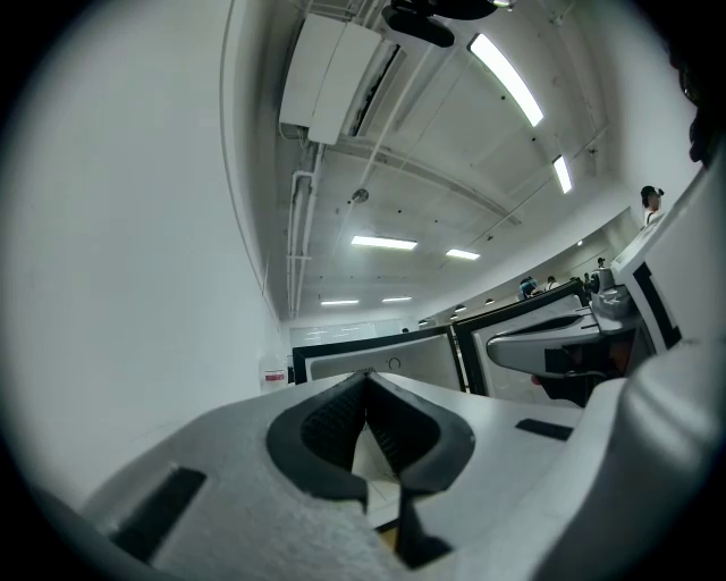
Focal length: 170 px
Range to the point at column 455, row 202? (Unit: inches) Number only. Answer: 123.5
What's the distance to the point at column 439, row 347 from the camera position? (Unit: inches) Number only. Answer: 17.7
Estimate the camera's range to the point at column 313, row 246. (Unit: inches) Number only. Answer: 151.3
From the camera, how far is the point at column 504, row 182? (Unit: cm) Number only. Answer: 245.3
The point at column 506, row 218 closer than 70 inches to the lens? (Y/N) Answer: N
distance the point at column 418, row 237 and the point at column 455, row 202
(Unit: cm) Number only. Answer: 129.0
